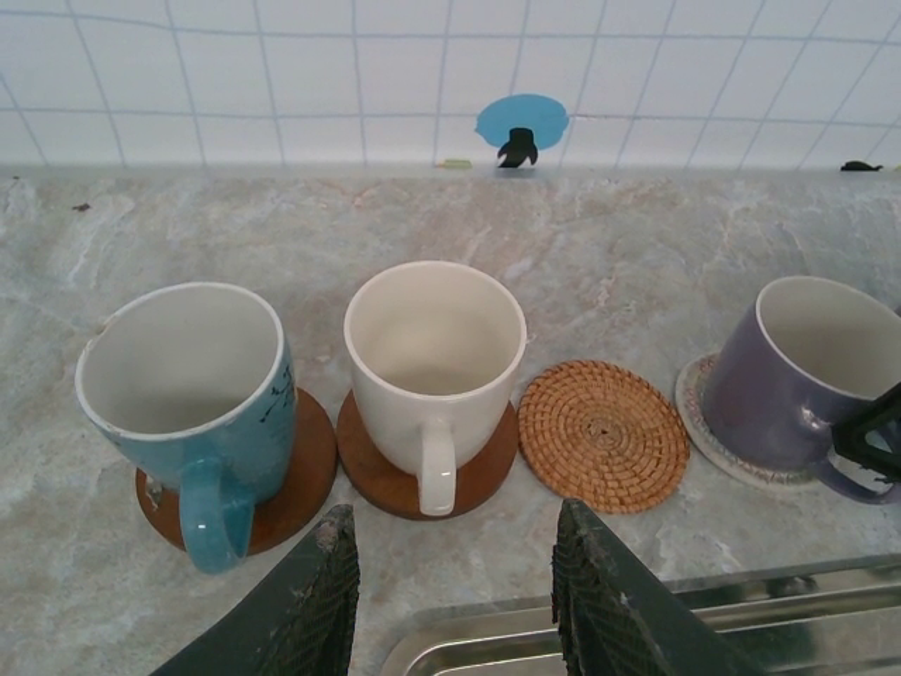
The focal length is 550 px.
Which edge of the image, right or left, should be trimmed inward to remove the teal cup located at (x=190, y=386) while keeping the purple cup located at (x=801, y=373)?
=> left
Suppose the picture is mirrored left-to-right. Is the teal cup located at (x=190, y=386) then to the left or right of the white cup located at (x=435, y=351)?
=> right
